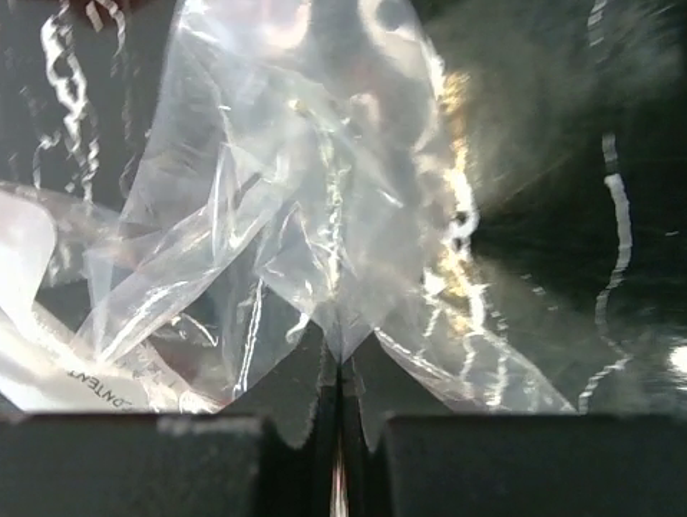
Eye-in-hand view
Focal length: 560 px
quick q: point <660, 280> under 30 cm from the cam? Yes
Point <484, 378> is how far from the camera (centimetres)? 18.1 cm
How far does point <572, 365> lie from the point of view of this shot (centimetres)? 16.3 cm
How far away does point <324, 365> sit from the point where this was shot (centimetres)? 10.2 cm
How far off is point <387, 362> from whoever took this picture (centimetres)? 10.2 cm
